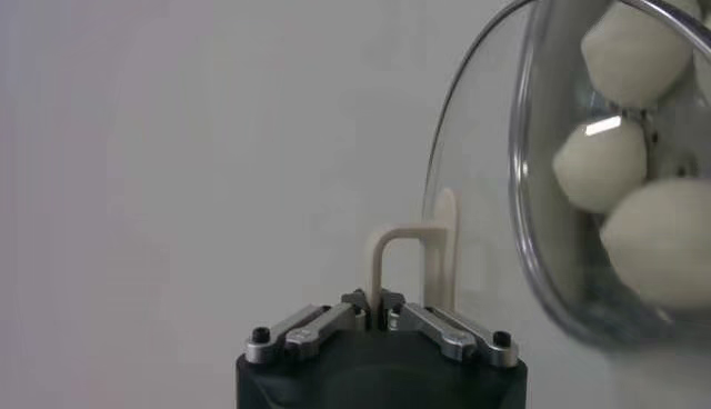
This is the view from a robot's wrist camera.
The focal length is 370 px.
Please determine how far apart the spot at pixel (473, 162) and the cream handle @ (406, 261) are. (Unit: inches) No need to be exact. Tell me briefly.
=> My estimate is 7 inches.
Quick one: depth of the cream handle @ (406, 261)? (Unit: inches) No need to be exact. Tell me briefly.
=> I'd estimate 21 inches.
What's the straight distance from the spot at pixel (377, 182) over to the spot at pixel (73, 382)? (Unit: inches) No need to be exact. Tell me briefly.
=> Straight line: 22 inches.
Report the depth value at the spot at pixel (77, 207). (Unit: inches) No need to be exact. Tell me briefly.
=> It's about 23 inches away.
Q: distance between the spot at pixel (37, 62) and the spot at pixel (77, 207)? (Unit: inches) No need to be exact. Tell me briefly.
=> Roughly 9 inches.
